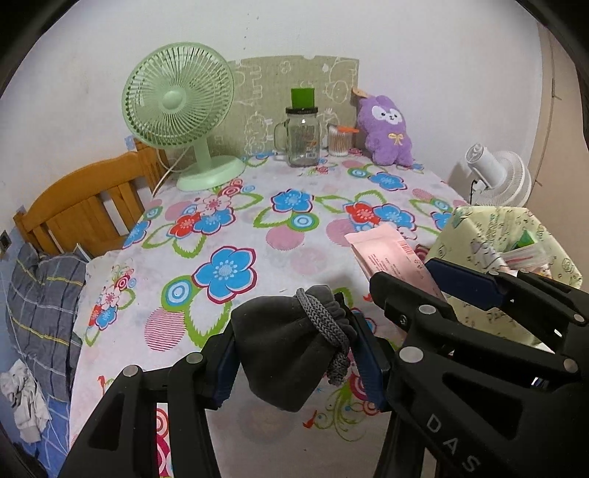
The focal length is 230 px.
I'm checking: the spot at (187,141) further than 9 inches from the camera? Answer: yes
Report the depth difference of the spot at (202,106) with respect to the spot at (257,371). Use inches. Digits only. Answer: 8.5
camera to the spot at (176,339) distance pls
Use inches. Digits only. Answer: 8.1
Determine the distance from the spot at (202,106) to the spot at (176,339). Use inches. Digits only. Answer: 14.3
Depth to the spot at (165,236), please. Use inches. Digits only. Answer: 13.1
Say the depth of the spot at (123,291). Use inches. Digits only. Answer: 9.8
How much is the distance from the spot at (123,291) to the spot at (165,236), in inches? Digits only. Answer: 4.8
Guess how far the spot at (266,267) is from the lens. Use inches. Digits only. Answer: 10.8
